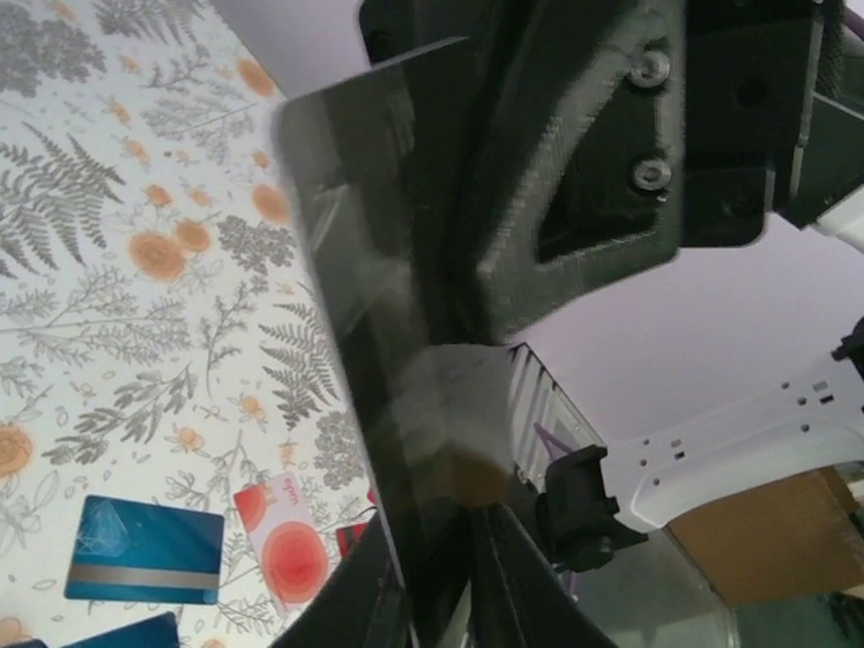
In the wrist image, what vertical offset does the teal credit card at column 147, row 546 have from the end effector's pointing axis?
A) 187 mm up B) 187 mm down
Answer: B
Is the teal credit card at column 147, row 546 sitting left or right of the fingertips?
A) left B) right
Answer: A
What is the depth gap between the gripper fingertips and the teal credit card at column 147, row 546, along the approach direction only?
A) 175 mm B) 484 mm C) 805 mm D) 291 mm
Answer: A
